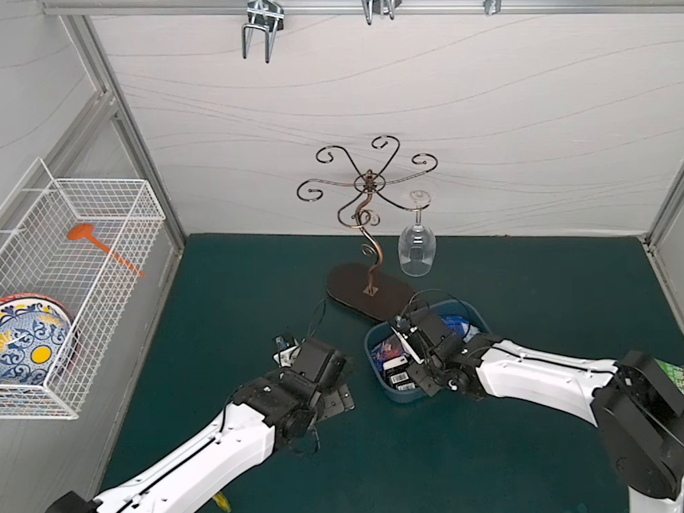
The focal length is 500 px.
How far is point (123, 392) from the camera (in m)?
1.027
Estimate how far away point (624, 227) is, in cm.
125.8
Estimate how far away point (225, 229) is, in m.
1.256
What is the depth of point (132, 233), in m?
0.729
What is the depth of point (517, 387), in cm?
62.1
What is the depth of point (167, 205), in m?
1.156
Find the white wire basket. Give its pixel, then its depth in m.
(31, 317), 0.631 m
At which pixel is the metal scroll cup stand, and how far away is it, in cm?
(373, 289), 111.1 cm
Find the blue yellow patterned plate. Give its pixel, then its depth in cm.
(16, 339), 63.2 cm
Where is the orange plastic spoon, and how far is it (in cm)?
(82, 231), 79.4 cm
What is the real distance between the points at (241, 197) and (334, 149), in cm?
34.2
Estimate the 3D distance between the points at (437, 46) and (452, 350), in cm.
55.9
